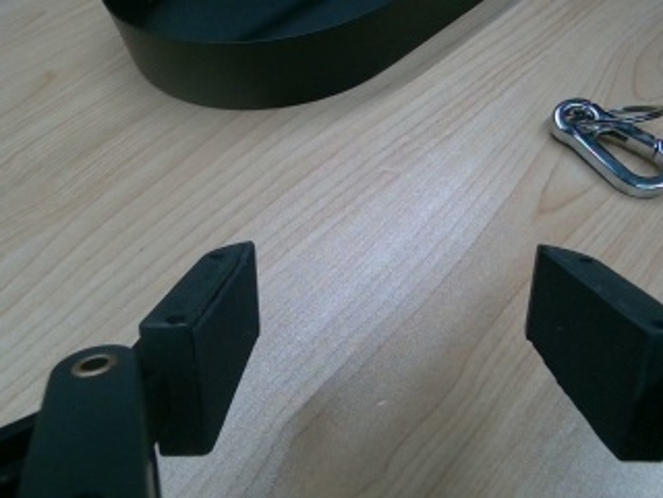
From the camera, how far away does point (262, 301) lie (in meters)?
0.14

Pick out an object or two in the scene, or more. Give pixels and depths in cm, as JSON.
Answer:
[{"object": "carabiner clip", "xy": [618, 154], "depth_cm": 15.9}]

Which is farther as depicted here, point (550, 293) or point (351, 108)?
point (351, 108)

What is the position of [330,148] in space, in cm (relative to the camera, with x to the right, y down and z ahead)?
(0.0, -3.9, 17.7)

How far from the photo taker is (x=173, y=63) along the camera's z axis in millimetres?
186

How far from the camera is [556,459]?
0.11 metres

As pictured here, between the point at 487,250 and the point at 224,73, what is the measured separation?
4.82 inches

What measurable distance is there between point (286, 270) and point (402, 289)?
3.8cm

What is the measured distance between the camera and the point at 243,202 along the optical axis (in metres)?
0.17

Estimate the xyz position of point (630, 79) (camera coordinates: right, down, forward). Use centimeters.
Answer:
(12.5, -7.1, 18.1)

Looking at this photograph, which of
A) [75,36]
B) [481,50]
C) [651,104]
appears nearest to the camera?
[651,104]

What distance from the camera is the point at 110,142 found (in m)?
0.19

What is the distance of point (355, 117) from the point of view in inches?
7.28

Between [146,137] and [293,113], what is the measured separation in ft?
0.20

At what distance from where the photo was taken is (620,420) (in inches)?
2.67

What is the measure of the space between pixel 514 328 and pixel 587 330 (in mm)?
54

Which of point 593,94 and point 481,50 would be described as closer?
point 593,94

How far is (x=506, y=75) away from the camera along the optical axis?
190 millimetres
